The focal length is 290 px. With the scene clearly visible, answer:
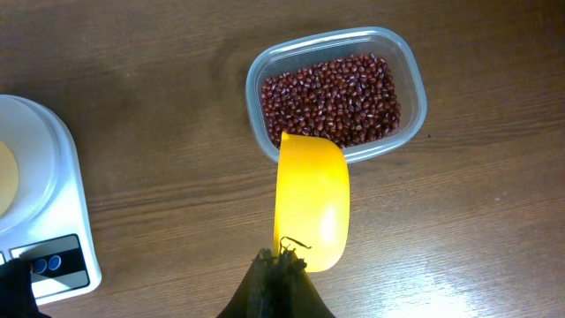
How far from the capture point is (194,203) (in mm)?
317

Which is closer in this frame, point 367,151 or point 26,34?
point 367,151

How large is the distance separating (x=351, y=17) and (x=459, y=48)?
13.9 centimetres

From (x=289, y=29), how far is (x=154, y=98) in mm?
180

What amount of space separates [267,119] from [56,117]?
0.750 ft

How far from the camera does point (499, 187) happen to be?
33.0 cm

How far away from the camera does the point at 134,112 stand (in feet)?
1.076

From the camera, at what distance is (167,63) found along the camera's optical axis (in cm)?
33.7

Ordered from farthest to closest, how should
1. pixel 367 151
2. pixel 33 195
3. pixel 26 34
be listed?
1. pixel 26 34
2. pixel 33 195
3. pixel 367 151

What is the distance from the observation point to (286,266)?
78 mm

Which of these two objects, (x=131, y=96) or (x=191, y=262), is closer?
(x=191, y=262)

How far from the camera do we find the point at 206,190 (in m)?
0.319

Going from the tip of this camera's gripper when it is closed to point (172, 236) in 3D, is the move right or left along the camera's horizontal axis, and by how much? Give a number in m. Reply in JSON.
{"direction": "left", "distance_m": 0.117}

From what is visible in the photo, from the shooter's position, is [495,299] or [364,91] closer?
[364,91]

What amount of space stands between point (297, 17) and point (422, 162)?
230 millimetres

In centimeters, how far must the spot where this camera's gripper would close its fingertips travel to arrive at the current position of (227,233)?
23.2

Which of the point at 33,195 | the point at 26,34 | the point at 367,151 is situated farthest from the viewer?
the point at 26,34

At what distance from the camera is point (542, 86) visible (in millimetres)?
348

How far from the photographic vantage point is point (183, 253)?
12.21 inches

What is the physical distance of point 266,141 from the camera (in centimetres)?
25.4

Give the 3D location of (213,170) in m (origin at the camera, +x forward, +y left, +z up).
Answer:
(0.322, 0.075, -0.014)

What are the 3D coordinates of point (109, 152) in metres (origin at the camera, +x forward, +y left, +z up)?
(0.321, 0.193, 0.007)

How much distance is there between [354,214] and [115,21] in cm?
36.3

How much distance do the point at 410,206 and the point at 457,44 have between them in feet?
0.689

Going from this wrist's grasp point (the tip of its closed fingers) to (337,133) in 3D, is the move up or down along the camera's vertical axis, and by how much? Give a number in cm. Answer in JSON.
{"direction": "up", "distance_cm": 6.0}

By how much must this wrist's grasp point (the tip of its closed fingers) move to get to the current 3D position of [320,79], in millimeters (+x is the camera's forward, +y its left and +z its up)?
(200, -42, 116)

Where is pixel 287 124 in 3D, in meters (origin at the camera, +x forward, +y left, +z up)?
(0.288, -0.007, 0.035)
